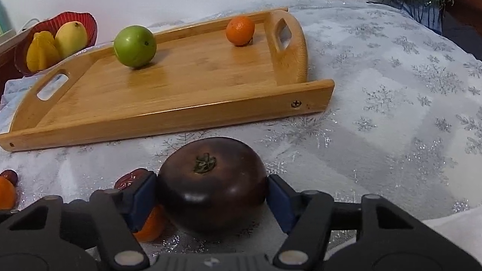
> the dark round fruit at (212, 186), width
In m, please. No need to be exact. Reply in plain English.
Roughly 0.05 m.
> Depth to the red bowl at (91, 25), please. In m, please. No need to be exact. Reply in plain English.
Around 0.59 m.
> Is it the dark round fruit at (212, 186) or the pale snowflake cloth at (418, 125) that's closer to the camera? Reply in plain English.
That's the dark round fruit.
